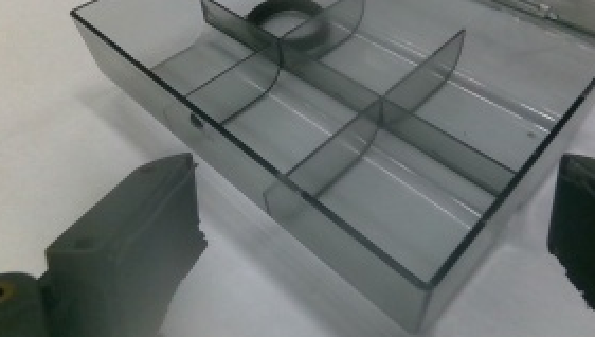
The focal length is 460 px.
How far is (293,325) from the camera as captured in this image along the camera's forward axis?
0.485ft

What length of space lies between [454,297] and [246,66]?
0.399 ft

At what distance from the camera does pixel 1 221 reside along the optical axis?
0.611 feet

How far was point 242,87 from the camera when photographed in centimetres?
20.1

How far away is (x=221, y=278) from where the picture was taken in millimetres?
161

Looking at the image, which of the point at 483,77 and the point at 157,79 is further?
the point at 483,77

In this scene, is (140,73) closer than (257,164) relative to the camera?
No

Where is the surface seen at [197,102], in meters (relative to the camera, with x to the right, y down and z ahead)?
(-0.040, -0.027, 0.188)

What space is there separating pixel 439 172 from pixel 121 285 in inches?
5.20

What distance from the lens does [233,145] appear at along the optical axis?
0.14 metres

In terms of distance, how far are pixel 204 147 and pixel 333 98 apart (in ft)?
0.21

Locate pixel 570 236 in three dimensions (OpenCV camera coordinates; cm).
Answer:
(5.3, 1.3, 8.6)

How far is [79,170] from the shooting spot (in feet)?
0.65

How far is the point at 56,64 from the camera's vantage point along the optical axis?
24.8cm

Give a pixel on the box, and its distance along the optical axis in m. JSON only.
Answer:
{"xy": [361, 117], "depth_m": 0.168}

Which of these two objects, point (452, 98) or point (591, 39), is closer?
point (591, 39)

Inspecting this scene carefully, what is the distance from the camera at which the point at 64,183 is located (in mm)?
195

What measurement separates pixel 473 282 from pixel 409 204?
0.114 ft
